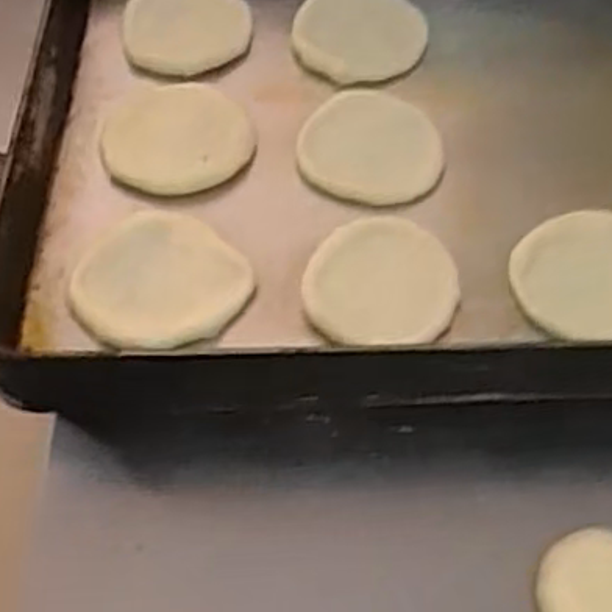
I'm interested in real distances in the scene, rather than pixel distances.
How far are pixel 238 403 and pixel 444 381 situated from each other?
0.12 meters

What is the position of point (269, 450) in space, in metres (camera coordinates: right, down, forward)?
(-0.023, 0.092, 0.625)

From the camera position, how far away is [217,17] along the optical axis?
0.76 m

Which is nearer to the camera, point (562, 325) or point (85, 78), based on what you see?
point (562, 325)

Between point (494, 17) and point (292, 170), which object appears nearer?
point (292, 170)

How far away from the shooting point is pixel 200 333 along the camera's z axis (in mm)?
601

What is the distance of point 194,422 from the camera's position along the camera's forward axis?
60.6 centimetres

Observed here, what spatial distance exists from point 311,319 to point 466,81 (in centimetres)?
25.9

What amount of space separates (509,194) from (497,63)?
15.2 cm

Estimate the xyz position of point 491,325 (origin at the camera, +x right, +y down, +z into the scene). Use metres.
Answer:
(0.116, 0.012, 0.598)

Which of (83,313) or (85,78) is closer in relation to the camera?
(83,313)

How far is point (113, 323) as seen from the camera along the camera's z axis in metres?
0.60

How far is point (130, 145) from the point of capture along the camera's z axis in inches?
26.66

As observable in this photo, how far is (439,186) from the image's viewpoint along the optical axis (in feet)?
2.15

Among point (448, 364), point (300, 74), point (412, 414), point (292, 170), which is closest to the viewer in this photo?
point (448, 364)

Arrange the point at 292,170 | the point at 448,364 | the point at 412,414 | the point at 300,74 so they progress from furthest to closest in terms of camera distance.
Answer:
the point at 300,74, the point at 292,170, the point at 412,414, the point at 448,364

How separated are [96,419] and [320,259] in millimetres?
168

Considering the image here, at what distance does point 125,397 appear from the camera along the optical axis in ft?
1.91

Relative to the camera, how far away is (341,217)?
0.65 m

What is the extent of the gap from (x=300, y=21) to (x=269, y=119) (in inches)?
3.99

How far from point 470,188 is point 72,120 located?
28.5 centimetres

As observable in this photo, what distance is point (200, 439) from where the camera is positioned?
2.028 ft

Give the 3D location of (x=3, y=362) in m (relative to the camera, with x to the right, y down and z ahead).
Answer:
(-0.167, 0.031, 0.558)
